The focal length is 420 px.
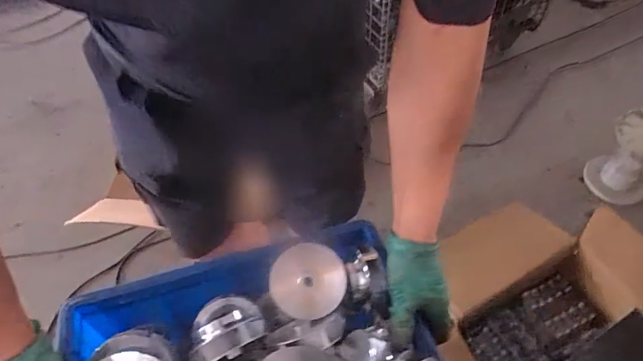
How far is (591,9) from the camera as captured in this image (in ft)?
7.451

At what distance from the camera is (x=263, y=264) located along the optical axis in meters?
0.619

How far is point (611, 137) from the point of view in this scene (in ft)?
5.113

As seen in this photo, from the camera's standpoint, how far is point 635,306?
0.905 metres

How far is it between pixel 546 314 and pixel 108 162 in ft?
5.655

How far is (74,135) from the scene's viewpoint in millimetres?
1760

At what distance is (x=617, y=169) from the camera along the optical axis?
1.374 m

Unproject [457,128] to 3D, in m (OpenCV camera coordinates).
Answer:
(0.150, -0.058, 0.462)

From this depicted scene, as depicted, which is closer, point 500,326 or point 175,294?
point 175,294

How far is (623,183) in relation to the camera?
134.3 centimetres

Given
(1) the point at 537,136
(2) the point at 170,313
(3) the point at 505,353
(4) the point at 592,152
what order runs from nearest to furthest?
(2) the point at 170,313 → (3) the point at 505,353 → (4) the point at 592,152 → (1) the point at 537,136

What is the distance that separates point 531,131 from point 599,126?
242 millimetres

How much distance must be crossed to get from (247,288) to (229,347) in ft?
0.417

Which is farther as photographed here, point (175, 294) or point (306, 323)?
point (175, 294)

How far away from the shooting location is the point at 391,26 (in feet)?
1.866

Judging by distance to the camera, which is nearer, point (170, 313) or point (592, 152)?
point (170, 313)

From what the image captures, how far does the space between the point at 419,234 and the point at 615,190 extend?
4.011 feet

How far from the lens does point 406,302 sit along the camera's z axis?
0.491 m

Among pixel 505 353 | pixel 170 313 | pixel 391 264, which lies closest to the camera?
pixel 391 264

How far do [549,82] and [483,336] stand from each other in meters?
1.458

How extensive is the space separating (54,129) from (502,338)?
1.752 m

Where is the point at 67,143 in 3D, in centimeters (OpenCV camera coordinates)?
(-102.4, -14.9, 173.1)

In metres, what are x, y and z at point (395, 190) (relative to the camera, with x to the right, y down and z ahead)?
(0.092, 0.013, 0.517)
